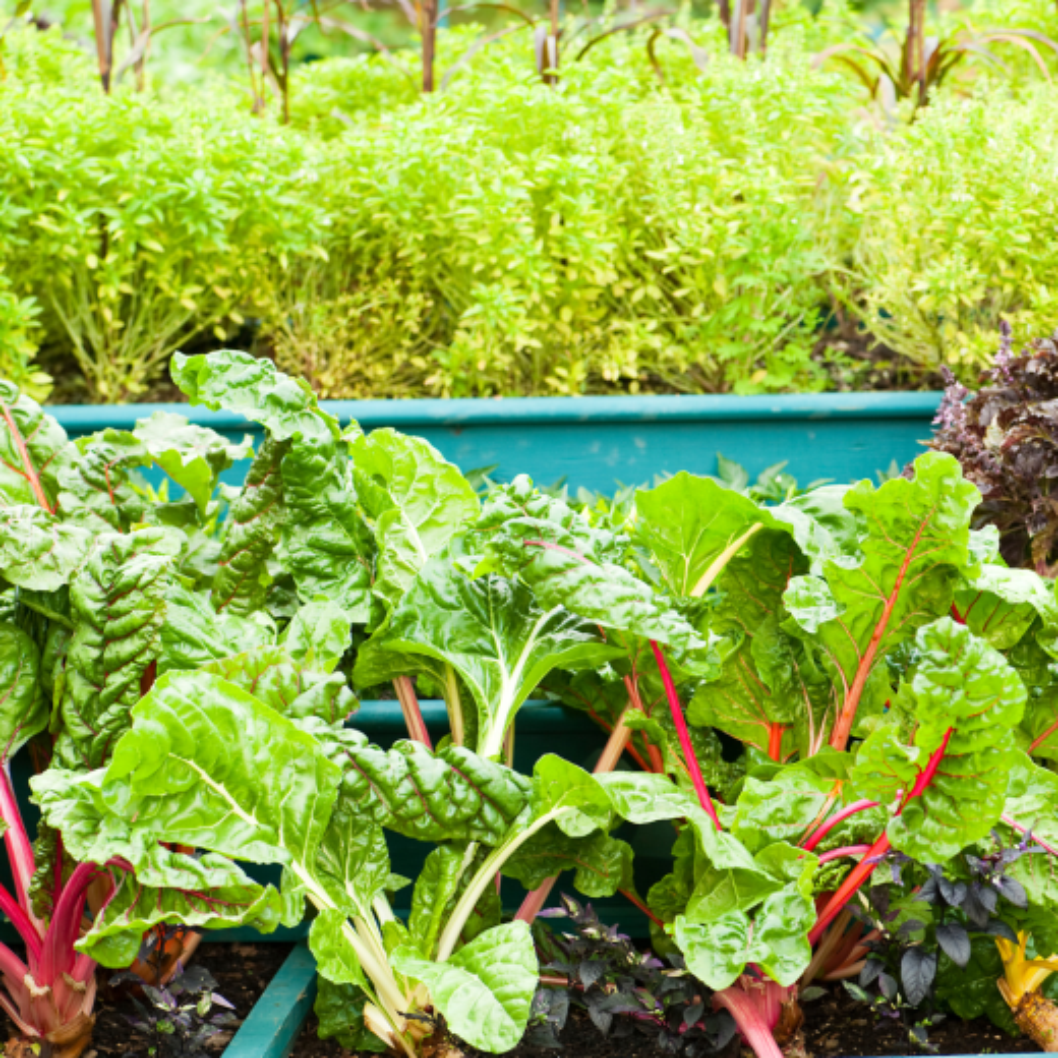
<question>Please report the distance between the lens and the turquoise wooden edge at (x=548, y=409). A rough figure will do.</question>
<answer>I'd say 2.12 meters.</answer>
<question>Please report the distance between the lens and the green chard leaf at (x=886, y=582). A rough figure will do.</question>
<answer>I'd say 1.47 meters.</answer>
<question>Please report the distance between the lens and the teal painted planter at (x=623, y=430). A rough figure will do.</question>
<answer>I'd say 2.14 meters.</answer>
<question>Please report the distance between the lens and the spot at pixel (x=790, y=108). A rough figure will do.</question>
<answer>I'd say 2.21 meters.</answer>
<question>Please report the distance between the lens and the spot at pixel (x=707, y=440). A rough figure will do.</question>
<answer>I'd say 2.14 meters.</answer>
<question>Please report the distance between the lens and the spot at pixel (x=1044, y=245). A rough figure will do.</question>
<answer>I'd say 2.13 meters.</answer>
